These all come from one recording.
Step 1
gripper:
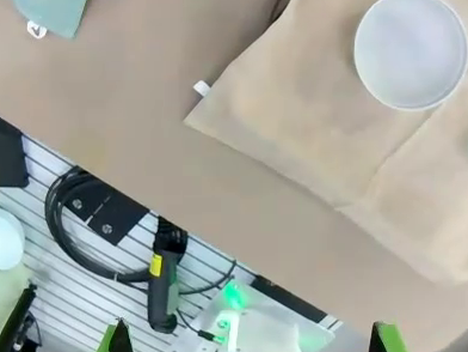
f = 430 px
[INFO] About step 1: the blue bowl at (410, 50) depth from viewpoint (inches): 15
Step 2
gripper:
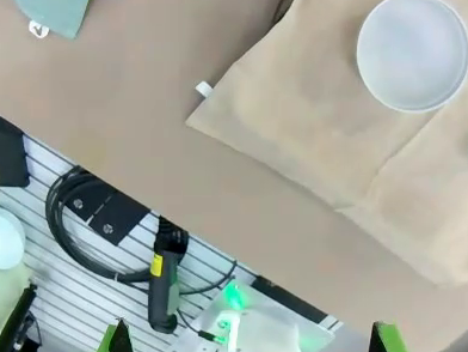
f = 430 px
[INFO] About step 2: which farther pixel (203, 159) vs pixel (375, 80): pixel (203, 159)
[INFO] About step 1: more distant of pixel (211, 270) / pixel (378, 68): pixel (211, 270)
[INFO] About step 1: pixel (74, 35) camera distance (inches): 17
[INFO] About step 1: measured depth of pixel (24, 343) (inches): 32
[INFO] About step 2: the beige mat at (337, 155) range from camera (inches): 18
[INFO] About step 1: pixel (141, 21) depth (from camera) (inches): 16
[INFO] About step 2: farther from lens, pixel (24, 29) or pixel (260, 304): pixel (260, 304)
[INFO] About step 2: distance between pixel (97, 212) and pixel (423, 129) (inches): 19
